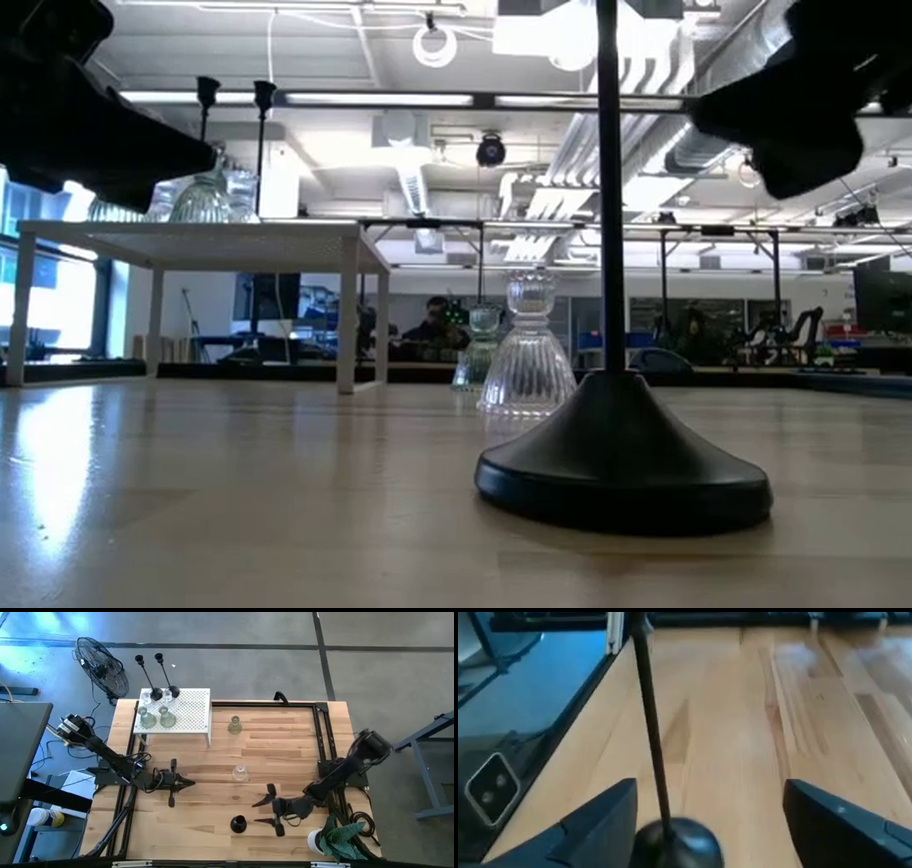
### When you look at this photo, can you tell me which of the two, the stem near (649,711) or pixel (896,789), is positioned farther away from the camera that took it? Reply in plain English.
Between the stem near (649,711) and pixel (896,789), the object deeper in the scene is pixel (896,789).

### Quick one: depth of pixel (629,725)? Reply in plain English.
Pixel (629,725) sits 36.1 centimeters from the camera.

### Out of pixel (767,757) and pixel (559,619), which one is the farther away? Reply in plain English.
In this photo, of pixel (767,757) and pixel (559,619), the more distant one is pixel (559,619).

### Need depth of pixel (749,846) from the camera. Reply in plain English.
From the viewpoint of this photo, pixel (749,846) is 23.7 centimeters away.

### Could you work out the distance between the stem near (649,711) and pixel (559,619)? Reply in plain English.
The real-world distance between the stem near (649,711) and pixel (559,619) is approximately 55.3 centimeters.

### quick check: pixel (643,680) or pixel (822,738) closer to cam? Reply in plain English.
In the comparison between pixel (643,680) and pixel (822,738), the closer to the camera is pixel (643,680).

